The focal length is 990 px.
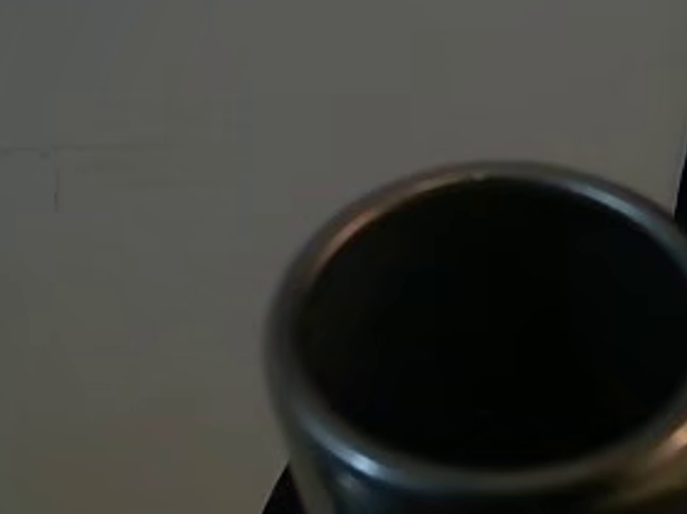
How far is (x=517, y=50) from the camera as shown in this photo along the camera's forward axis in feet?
1.192

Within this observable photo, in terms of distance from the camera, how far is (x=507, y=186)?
0.078 metres

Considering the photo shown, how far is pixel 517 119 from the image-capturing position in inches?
14.92

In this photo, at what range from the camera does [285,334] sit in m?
0.080

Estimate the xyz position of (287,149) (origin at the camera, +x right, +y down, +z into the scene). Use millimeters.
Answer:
(-20, -40, 366)

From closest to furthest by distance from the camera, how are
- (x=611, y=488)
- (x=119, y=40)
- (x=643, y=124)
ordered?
1. (x=611, y=488)
2. (x=119, y=40)
3. (x=643, y=124)

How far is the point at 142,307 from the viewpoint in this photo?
0.391m

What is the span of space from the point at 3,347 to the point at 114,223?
69mm

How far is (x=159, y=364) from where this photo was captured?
407mm

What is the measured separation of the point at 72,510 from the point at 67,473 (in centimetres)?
2.2

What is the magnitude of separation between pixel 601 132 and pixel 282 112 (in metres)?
0.130

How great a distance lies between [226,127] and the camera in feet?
1.168

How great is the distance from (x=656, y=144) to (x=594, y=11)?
0.227 ft

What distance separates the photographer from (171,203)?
0.368 metres

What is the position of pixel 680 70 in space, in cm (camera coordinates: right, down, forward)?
(13.5, -7.4, 38.2)

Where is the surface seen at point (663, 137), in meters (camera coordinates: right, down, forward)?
(0.133, -0.049, 0.398)

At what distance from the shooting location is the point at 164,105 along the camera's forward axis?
0.347 meters

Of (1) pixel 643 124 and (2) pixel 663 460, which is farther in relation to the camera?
(1) pixel 643 124

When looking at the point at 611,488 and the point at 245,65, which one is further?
the point at 245,65

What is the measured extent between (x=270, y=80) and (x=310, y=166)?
0.038m

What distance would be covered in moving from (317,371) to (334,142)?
0.969 ft

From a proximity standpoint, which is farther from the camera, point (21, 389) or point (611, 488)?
point (21, 389)

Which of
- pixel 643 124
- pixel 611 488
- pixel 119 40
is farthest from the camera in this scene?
pixel 643 124
